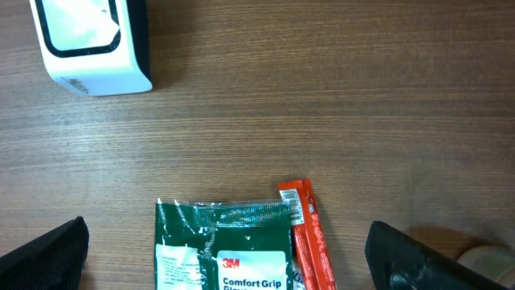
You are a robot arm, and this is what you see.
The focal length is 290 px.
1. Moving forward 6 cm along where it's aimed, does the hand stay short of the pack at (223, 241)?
Yep
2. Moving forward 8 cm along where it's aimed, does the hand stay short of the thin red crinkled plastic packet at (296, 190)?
Yep
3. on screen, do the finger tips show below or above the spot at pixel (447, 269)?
Above
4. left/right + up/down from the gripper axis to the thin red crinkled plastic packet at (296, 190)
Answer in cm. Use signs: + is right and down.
6.4, 9.4
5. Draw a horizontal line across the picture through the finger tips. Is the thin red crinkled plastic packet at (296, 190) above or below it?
Above
